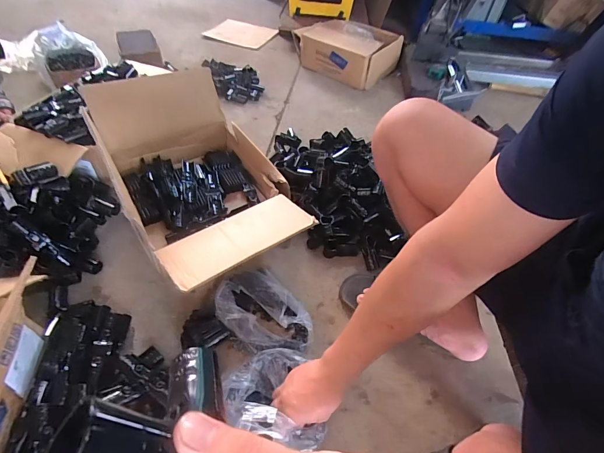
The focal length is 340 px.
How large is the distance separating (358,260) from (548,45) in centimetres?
183.2

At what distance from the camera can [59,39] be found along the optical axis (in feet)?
4.611

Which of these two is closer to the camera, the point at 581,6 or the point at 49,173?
the point at 49,173

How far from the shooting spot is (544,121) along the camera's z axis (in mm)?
260

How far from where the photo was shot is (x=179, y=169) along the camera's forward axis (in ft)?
2.829

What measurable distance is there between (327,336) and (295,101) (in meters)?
0.932

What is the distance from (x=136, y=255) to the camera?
2.617 feet

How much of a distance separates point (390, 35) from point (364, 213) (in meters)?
0.989

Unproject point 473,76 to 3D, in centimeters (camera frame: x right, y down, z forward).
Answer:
(72.5, -63.4, 143.5)

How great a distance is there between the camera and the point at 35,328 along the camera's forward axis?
622mm

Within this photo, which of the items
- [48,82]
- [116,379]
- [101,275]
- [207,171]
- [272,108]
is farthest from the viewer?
[48,82]

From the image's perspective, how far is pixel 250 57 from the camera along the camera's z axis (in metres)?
1.518

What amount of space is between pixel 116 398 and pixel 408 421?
509 mm

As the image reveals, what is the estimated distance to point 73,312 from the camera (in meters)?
0.682

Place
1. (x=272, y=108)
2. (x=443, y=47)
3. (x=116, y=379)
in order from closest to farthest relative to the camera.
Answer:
(x=116, y=379), (x=272, y=108), (x=443, y=47)

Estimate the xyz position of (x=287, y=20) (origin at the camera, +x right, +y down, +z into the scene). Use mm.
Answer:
(-69, -988, 1630)

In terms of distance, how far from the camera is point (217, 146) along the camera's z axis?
0.948 metres

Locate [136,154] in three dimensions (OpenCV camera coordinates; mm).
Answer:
(-417, -181, 852)

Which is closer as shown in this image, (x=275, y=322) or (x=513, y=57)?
(x=275, y=322)

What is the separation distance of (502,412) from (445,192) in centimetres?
46.4

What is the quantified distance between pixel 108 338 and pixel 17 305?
155mm

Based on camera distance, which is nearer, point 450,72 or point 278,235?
point 278,235

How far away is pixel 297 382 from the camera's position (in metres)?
0.521
